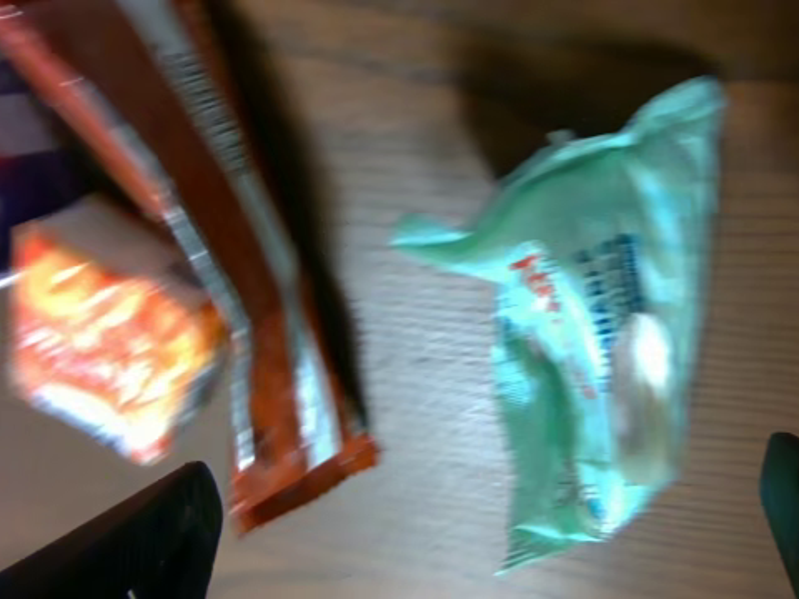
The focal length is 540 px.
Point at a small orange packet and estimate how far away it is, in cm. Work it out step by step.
Position in the image: (112, 340)
Edge pixels: (13, 312), (198, 390)
Apparent size = sqrt((198 - 13)^2 + (390 - 312)^2) = 201 px
True size ≈ 5.3 cm
Distance = focal length * true size / apparent size = 540 * 5.3 / 201 = 14.2 cm
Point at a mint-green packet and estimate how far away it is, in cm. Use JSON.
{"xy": [611, 333], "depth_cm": 11.5}
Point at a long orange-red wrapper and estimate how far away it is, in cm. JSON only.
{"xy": [230, 233], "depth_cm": 13.1}
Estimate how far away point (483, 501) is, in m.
0.20
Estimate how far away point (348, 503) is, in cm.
20.8
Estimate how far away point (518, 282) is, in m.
0.11
